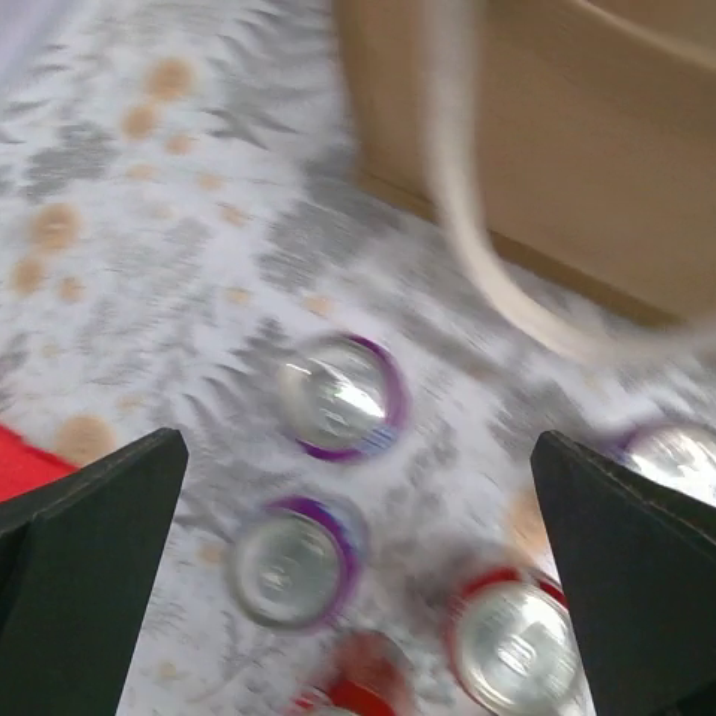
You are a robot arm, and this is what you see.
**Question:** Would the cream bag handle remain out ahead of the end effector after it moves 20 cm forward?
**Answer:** No

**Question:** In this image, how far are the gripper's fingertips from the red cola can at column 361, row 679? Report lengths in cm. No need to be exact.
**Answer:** 20

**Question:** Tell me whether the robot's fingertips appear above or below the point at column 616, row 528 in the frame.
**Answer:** Above

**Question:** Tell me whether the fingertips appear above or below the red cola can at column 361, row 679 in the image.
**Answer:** Above

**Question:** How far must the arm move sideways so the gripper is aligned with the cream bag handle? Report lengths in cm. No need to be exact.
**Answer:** right 3

